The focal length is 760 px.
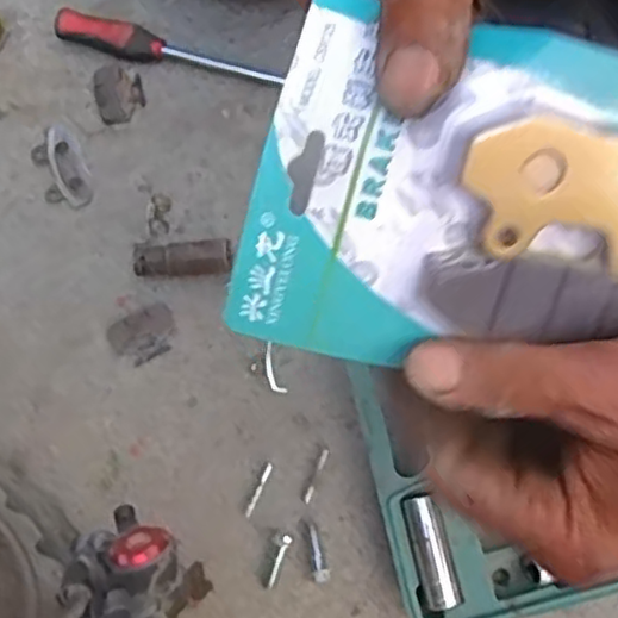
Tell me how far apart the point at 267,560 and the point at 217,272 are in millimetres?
226

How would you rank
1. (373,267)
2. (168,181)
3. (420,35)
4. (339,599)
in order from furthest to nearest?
1. (168,181)
2. (339,599)
3. (373,267)
4. (420,35)

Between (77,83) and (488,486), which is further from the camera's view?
(77,83)

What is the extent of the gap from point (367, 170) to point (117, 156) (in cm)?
49.9

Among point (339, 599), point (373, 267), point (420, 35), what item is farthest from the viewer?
point (339, 599)

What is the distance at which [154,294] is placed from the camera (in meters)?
0.630

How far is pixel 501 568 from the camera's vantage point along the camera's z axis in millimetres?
558

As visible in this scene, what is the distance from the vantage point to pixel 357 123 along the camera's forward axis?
0.677 feet

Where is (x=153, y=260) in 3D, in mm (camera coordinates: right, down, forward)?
(-124, -40, 620)

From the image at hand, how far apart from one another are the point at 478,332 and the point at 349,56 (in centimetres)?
8.8

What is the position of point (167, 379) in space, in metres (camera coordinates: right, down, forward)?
(-0.112, 0.056, 0.621)

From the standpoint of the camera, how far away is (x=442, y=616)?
1.782 ft

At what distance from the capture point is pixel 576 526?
0.695 feet

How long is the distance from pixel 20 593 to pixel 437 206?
380mm

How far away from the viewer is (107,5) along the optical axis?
69.6 cm

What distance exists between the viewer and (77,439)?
61.3 centimetres

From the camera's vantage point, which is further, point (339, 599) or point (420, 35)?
point (339, 599)

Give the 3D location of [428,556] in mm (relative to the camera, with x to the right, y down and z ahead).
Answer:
(87, 179, 552)

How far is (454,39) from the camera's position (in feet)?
0.631

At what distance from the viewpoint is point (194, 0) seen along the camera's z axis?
69.0 cm

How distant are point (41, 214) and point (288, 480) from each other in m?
0.302

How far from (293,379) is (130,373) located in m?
0.130

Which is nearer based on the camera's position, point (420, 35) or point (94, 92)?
point (420, 35)
